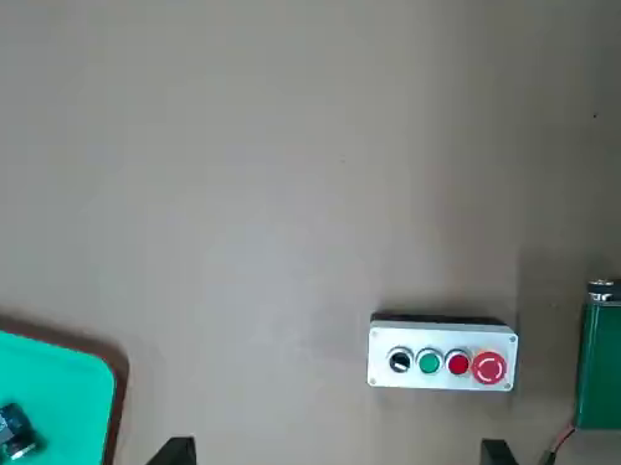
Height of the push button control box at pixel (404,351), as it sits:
8 centimetres
